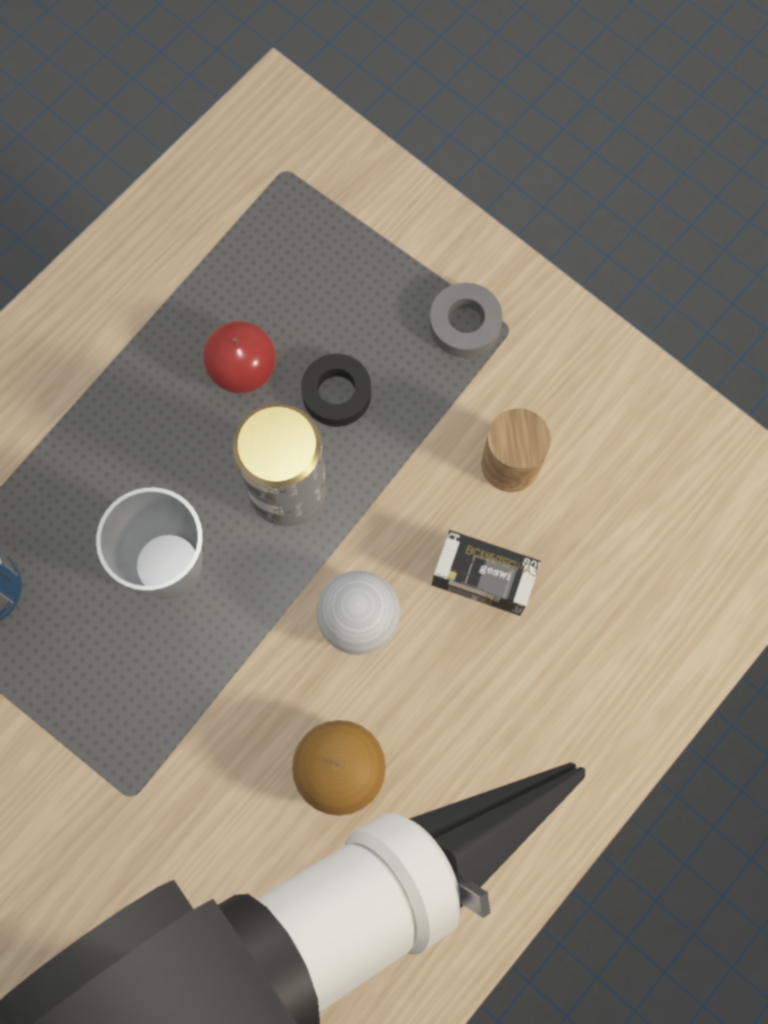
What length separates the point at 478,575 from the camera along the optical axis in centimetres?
101.1

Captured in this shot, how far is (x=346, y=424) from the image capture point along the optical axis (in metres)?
1.086

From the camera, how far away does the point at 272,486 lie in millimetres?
951

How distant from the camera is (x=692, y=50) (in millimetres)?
1893

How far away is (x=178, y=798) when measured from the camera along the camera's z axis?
3.304 feet

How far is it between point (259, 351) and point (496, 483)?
0.224 metres

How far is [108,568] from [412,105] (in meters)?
1.133

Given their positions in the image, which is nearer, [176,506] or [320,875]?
[320,875]

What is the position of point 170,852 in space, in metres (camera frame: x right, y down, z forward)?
(-0.166, 0.265, 0.996)

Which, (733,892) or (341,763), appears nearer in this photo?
(341,763)

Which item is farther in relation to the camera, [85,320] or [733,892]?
[733,892]

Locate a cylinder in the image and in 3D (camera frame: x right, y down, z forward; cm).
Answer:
(515, 450), at (10.4, -4.9, 101.2)

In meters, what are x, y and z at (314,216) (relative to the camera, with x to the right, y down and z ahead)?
(-0.062, -0.263, 1.141)

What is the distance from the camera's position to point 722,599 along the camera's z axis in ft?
3.451

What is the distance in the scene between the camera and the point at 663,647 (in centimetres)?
104.1

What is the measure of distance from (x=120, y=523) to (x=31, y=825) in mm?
246

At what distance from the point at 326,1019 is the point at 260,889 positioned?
0.107m

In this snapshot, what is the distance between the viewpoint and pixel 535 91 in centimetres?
187.3
